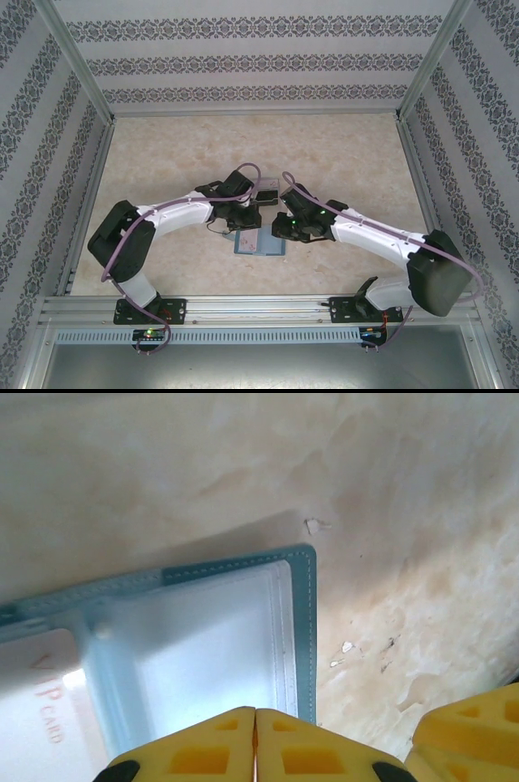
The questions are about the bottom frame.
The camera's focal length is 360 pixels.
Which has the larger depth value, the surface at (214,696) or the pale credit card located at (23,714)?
That would be the surface at (214,696).
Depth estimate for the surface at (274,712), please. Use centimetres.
Estimated at 8 centimetres.
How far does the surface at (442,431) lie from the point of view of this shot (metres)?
The camera is 0.19 metres from the surface at (442,431).
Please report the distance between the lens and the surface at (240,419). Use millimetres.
It's 125 millimetres away.
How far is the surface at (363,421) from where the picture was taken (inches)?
Depth: 6 inches.
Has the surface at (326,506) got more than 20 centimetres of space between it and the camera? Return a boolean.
False
